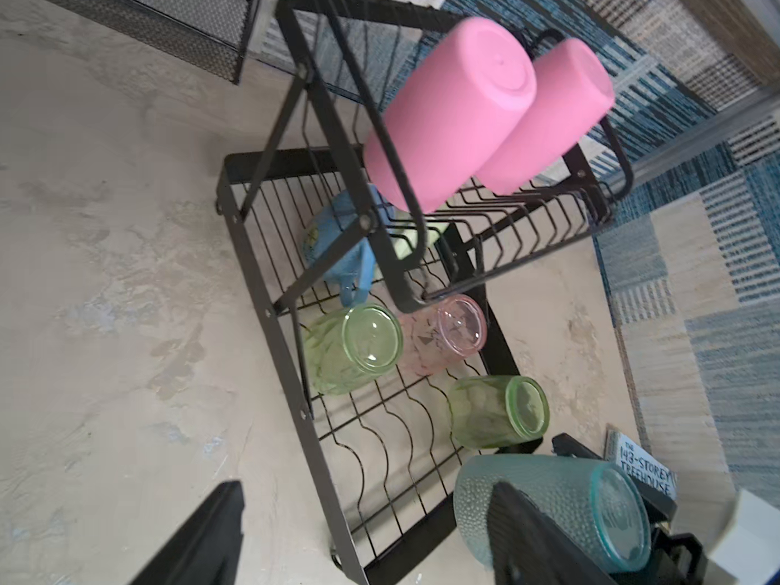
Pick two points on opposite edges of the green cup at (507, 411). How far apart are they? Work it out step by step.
True size: about 11.1 cm
Opposite edges: (450, 414), (548, 409)
Size in the image = sqrt((548 - 450)^2 + (414 - 409)^2) = 98 px
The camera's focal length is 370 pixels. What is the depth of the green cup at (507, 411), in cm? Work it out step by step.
Distance = focal length * true size / size in the image = 370 * 11.1 / 98 = 41.9 cm
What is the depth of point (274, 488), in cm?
36.7
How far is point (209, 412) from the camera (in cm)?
36.0
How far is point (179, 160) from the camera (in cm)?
42.2
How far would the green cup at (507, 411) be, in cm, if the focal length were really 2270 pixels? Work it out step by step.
Distance = focal length * true size / size in the image = 2270 * 11.1 / 98 = 257.1 cm
